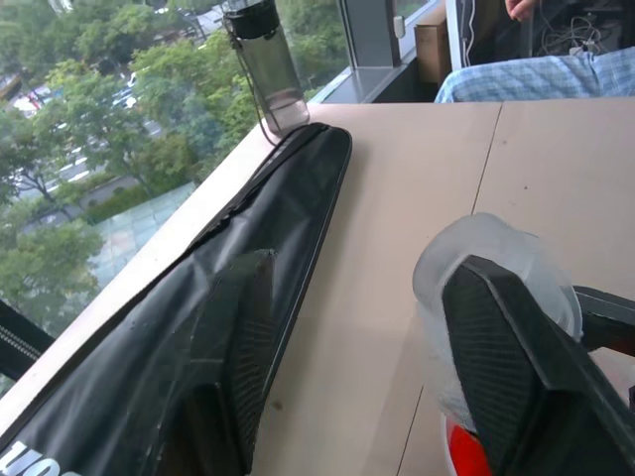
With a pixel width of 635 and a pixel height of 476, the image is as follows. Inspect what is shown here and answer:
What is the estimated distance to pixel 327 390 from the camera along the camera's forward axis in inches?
11.59

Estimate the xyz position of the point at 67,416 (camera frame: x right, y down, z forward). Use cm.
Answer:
(-18.4, 12.6, 27.6)

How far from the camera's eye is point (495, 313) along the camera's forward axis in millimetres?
74

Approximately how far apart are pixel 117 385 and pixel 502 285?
30.0 centimetres

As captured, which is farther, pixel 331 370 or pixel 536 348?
pixel 331 370

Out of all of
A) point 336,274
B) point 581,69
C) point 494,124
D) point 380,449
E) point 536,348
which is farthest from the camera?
point 581,69

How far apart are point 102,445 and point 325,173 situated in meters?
0.325

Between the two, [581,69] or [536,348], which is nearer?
[536,348]

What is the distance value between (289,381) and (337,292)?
89 millimetres

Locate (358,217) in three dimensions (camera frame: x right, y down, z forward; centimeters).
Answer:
(3.8, -2.5, 41.9)

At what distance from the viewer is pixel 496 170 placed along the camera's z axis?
430 mm

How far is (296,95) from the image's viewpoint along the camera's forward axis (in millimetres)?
500

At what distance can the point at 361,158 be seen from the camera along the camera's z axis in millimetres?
506

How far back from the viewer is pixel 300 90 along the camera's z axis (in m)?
0.505

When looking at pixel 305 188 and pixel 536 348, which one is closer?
pixel 536 348

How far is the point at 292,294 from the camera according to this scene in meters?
0.329

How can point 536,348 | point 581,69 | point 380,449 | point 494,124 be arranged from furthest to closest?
point 581,69
point 494,124
point 380,449
point 536,348

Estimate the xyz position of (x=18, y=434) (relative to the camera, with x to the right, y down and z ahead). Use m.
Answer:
(-0.218, 0.138, 0.274)

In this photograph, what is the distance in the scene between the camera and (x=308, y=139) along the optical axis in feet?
1.637

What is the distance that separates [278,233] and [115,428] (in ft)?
0.660

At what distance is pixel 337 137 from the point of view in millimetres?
506

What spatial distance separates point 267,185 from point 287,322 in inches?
6.75

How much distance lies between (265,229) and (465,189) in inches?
8.48
